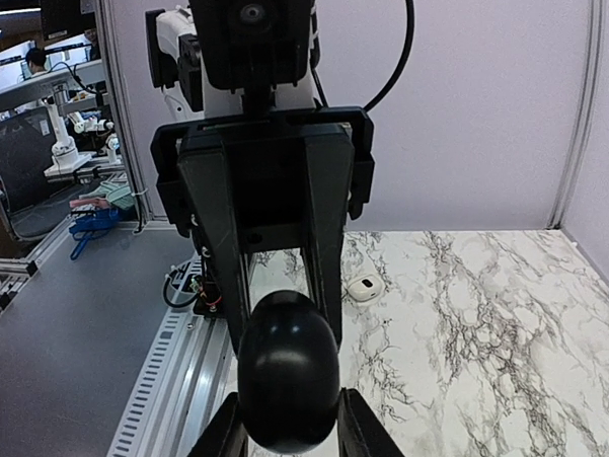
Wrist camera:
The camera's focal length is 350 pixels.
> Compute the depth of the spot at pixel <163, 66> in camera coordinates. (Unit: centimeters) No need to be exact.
42 centimeters, roughly.
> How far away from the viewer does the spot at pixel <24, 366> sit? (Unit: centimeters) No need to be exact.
Maybe 40 centimeters.
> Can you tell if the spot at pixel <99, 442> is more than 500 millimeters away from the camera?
no
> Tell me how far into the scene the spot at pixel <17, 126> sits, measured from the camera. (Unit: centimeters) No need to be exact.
Approximately 157 centimeters.
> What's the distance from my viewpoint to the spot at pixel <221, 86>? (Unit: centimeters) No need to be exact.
It's about 11 centimeters away.
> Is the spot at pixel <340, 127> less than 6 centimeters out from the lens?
no
